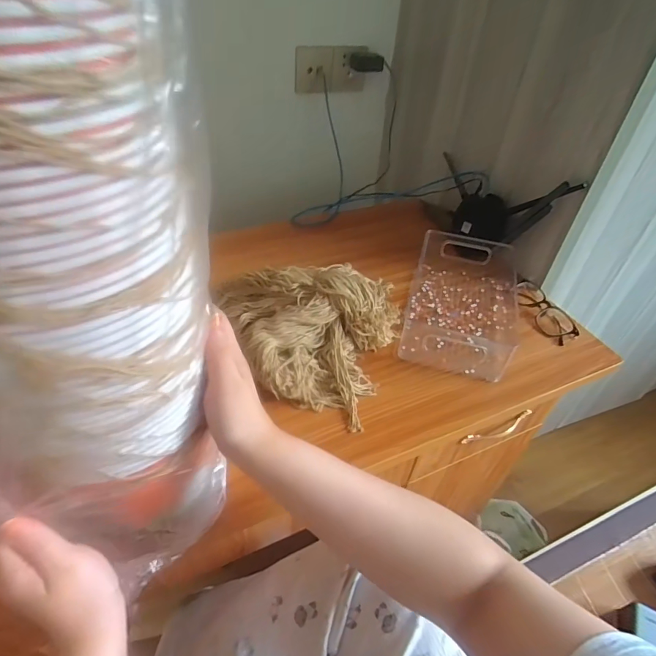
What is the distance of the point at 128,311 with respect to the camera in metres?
0.242

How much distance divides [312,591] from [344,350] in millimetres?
295

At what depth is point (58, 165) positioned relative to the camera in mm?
176

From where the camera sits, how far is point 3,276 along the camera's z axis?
192 mm

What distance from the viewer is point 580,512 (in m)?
1.307

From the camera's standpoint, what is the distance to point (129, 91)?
183 millimetres

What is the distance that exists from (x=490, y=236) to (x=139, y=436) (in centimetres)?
67.9

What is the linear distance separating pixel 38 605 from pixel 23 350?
8.34 inches

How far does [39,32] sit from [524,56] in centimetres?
76.5

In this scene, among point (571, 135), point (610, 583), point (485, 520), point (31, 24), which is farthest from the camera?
point (485, 520)

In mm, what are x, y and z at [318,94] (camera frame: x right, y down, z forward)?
(-22, -530, 953)

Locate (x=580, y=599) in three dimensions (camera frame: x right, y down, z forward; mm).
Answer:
(423, 454, 703)

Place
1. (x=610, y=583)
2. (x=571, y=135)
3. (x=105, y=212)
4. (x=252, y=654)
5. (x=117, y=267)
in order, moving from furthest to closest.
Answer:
(x=610, y=583)
(x=571, y=135)
(x=252, y=654)
(x=117, y=267)
(x=105, y=212)

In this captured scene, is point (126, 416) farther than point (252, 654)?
No

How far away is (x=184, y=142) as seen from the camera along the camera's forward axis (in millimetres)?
233

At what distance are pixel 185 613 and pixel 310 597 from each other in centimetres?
18.1

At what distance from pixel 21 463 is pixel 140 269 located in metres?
0.161

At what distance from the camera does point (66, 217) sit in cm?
19.0

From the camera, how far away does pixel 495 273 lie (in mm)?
762

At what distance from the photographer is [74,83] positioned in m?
0.166

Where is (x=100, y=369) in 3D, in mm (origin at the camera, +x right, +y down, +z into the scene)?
(-135, 25, 249)

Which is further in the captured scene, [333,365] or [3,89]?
[333,365]
